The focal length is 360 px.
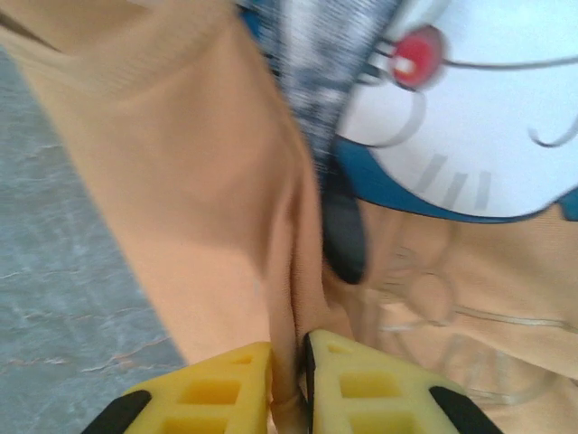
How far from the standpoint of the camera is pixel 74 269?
15.7 centimetres

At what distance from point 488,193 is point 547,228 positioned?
0.02 metres

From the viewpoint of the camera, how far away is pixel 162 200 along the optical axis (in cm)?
13.3

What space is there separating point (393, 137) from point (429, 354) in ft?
0.25

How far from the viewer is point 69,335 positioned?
0.17 meters

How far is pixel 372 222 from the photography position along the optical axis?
0.389 feet

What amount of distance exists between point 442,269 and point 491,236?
0.059ft

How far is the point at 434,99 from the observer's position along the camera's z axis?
0.332ft

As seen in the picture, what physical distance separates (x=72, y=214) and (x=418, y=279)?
0.14 m

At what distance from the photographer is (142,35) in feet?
0.38

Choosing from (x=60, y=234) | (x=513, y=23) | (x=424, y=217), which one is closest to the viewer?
(x=513, y=23)

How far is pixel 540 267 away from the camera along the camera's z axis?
0.345ft

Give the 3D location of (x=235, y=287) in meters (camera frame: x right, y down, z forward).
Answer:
(-0.019, 0.026, 0.134)

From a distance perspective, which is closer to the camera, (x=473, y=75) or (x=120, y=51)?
(x=473, y=75)

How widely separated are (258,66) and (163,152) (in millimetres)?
45

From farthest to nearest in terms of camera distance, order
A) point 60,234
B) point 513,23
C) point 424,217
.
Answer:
point 60,234 > point 424,217 > point 513,23

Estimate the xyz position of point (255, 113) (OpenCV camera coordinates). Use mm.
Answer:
(-10, -34, 115)

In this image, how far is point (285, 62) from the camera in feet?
0.36

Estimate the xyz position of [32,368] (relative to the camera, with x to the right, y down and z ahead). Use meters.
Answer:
(-0.132, 0.079, 0.184)

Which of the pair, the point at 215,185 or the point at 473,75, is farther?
the point at 215,185

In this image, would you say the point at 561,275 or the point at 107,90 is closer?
the point at 561,275

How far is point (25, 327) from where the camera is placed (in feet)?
0.58

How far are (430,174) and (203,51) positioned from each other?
0.08 metres
